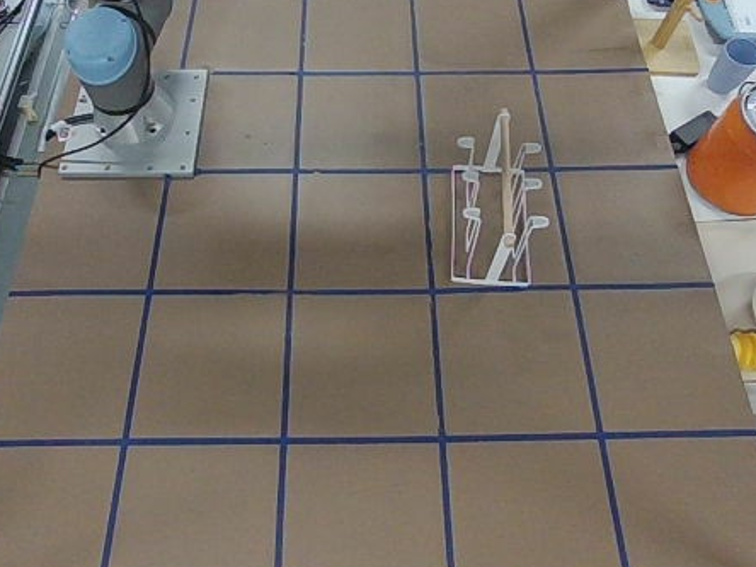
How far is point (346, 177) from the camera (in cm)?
117.5
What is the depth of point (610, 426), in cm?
94.8
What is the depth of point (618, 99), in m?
1.26
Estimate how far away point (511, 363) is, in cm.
100.1
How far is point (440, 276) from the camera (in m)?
1.07
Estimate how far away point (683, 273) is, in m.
1.07
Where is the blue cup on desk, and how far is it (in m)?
(738, 60), 1.302 m
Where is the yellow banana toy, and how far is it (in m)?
(755, 351), 1.042 m
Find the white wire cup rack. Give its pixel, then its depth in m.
(489, 220), 1.118 m
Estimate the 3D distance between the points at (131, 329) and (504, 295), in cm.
62.0
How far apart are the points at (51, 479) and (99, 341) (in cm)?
20.9
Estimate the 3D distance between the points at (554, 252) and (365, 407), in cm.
42.0
